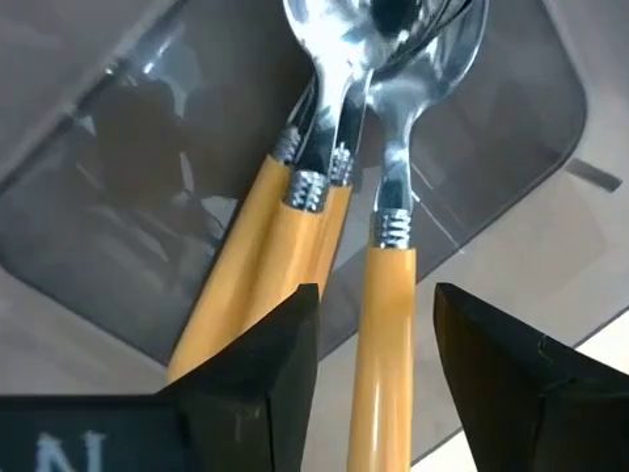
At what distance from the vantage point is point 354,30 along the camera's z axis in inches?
4.25

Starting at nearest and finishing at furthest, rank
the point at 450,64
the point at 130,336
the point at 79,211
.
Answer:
the point at 450,64, the point at 79,211, the point at 130,336

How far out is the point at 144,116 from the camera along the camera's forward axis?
0.130 metres

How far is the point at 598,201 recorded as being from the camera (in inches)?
6.56

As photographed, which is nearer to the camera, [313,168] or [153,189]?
[313,168]

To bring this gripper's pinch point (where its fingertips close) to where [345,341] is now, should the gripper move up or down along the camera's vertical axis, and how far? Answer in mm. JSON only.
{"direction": "down", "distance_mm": 27}

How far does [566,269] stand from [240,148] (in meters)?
0.147

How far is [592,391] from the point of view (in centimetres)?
5.7

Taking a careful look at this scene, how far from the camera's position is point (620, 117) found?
0.151 m

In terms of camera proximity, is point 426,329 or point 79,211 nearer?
point 79,211

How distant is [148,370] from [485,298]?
14.1cm

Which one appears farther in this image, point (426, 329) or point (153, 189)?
point (426, 329)

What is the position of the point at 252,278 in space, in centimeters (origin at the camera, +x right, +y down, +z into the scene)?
(-1.9, 1.3, 13.4)

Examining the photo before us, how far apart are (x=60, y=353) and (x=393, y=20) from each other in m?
0.158

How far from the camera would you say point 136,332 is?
162mm

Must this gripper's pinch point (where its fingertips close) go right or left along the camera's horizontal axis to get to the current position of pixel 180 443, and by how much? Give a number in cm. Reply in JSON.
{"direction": "left", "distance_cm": 3.0}

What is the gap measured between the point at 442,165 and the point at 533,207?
4.6 centimetres

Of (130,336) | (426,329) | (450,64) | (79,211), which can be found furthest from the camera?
(426,329)

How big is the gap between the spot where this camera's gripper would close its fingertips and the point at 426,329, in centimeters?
8.5

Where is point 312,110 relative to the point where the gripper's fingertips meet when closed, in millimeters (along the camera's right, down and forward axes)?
(-19, -52, 10)

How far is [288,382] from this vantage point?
0.219 ft

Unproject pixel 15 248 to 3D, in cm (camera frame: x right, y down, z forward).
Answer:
(-9.5, 0.4, 14.2)

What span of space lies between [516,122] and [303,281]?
9.5 cm

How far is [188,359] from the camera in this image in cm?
14.5

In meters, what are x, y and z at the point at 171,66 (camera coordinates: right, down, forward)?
(-0.041, -0.049, 0.125)

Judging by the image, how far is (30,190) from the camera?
135 mm
